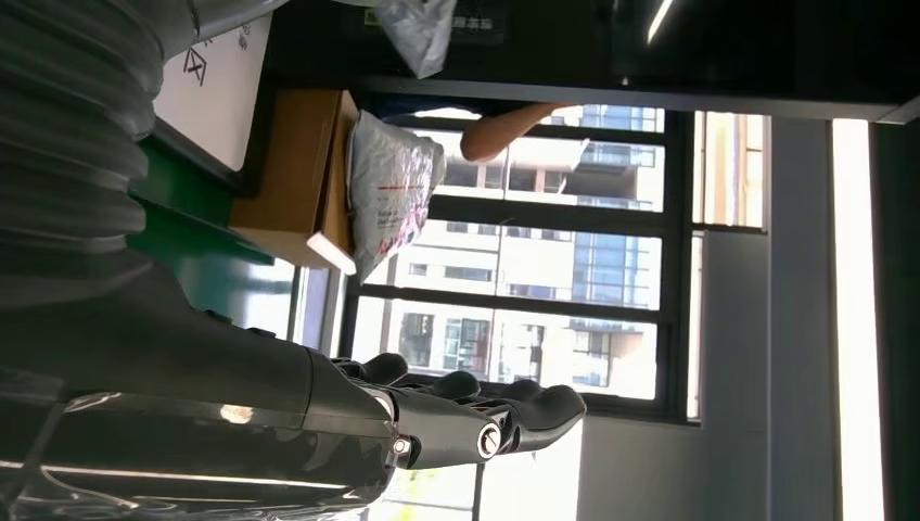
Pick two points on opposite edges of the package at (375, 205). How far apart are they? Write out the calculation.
Physical span ≈ 21.1 cm
Edge pixels: (354, 258), (406, 132)
Apparent span = √((406 - 354)² + (258 - 132)²) = 136 px
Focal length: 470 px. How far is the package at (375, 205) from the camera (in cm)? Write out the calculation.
Depth = focal length × physical span / apparent span = 470 × 21.1 / 136 = 72.9 cm
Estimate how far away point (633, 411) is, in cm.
310.1
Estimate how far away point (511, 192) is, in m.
3.474
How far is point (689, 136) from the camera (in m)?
3.224
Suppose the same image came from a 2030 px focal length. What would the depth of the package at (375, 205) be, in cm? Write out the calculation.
Depth = focal length × physical span / apparent span = 2030 × 21.1 / 136 = 314.9 cm
